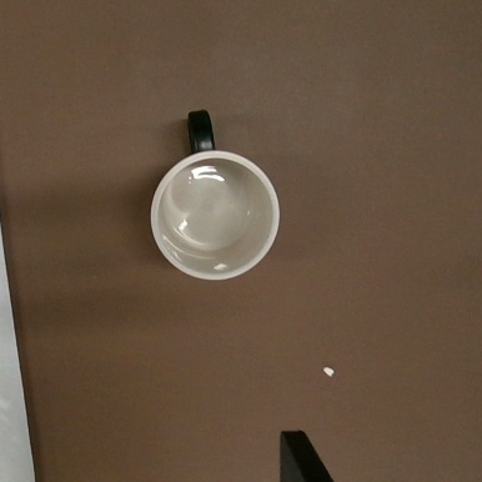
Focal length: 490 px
Q: In the gripper's frame of reference, is the mug up or down from the jaws' axis, and how much? Round it.
A: Up: 0.08m
Q: how far ahead of the gripper tips is the mug along its axis
Round it.
A: 0.29m
Q: In which direction and by how much should the end effector translate sideways to align with the mug? Round it.
A: Right: 0.05m
